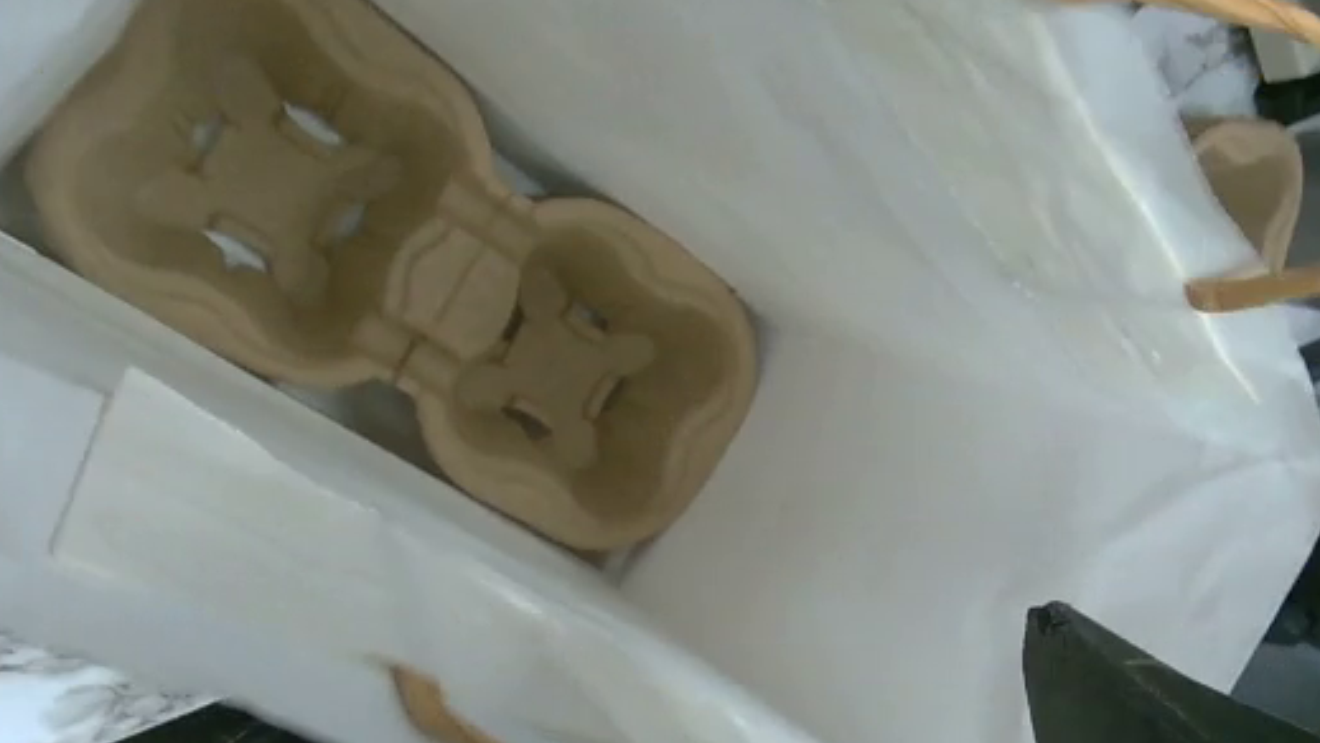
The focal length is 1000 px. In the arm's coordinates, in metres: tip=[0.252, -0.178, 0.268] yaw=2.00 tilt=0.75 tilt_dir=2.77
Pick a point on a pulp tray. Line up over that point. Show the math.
Pulp tray: at (395, 278)
Where the gripper would land: (389, 348)
Gap right in the image: about 0.004 m
Gap up in the image: about 0.021 m
Image right, in the arm's axes = (cos(yaw), sin(yaw)) = (cos(2.00), sin(2.00)) = (-0.416, 0.909)
Image up, in the arm's axes = (-sin(yaw), cos(yaw)) = (-0.909, -0.416)
Move = gap right * image right + gap up * image up = 0.004 * (-0.416, 0.909) + 0.021 * (-0.909, -0.416) = (-0.021, -0.005) m
Goal = tip + move = (0.252, -0.178) + (-0.021, -0.005) = (0.231, -0.183) m
Length of the move = sqrt((-0.021)^2 + (-0.005)^2) = 0.022 m
Lined up before the move (within 0.02 m)? 0.022 >= 0.02, so no
